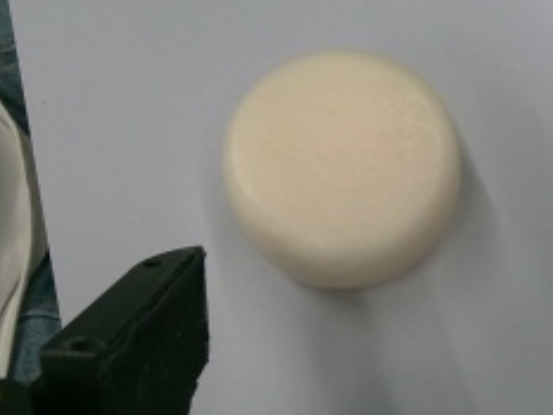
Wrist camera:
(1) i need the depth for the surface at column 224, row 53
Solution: 19.4 cm
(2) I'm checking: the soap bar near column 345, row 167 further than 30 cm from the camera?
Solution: no
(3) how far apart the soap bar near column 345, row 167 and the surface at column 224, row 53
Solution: 8.3 cm
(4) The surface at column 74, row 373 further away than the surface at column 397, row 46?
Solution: no
